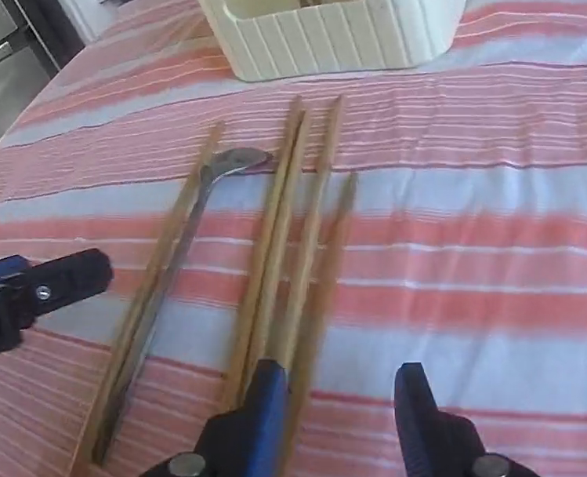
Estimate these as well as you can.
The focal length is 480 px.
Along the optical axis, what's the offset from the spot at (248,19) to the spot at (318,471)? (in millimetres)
-146 millimetres
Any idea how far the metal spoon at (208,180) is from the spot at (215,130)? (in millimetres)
46 millimetres
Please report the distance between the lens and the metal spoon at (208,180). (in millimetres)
262 millimetres
